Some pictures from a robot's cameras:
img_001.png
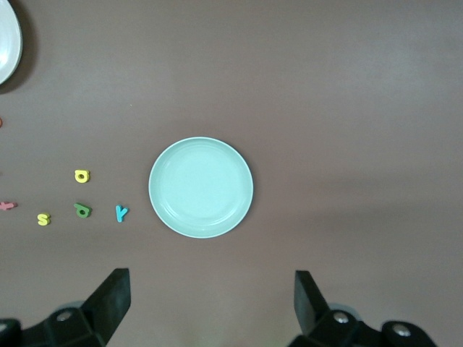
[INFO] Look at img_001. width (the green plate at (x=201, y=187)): 200mm.
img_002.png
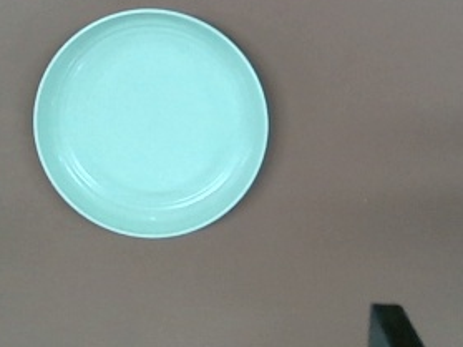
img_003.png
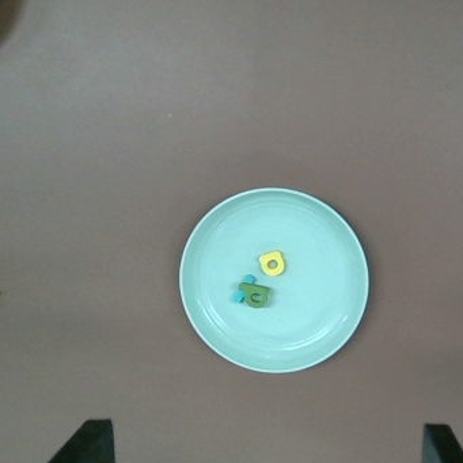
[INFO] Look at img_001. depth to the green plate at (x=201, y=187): 555mm.
